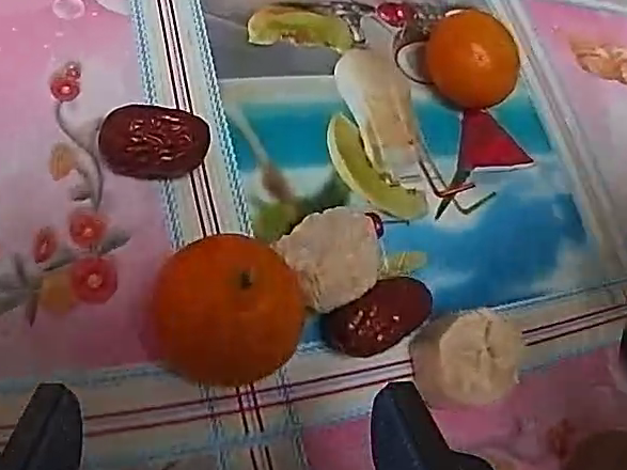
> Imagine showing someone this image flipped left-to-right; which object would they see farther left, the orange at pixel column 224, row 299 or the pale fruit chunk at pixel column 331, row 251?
the pale fruit chunk
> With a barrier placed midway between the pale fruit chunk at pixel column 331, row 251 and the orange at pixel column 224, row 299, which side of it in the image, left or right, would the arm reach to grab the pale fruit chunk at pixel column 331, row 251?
right
